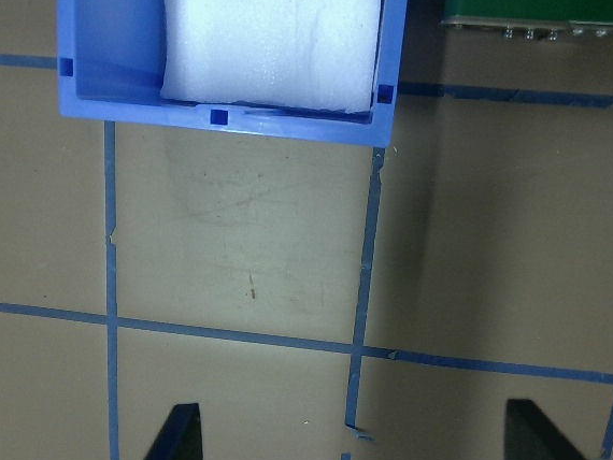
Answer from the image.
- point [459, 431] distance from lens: 46.9 centimeters
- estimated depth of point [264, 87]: 39.4 centimeters
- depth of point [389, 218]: 43.1 centimeters
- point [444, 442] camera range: 47.4 centimeters
